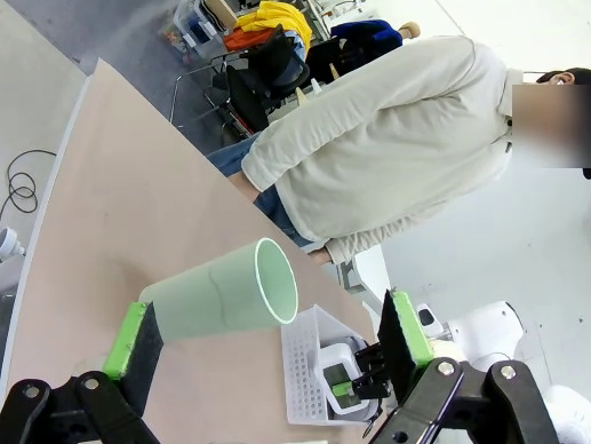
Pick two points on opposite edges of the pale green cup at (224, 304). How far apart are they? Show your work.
Physical size ≈ 7.4 cm
Endpoints: (207, 263), (235, 330)
Apparent size = √((235 - 207)² + (330 - 263)²) = 73 px
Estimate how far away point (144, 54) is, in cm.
238.8
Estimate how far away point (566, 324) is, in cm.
280.7
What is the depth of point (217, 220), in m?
0.668
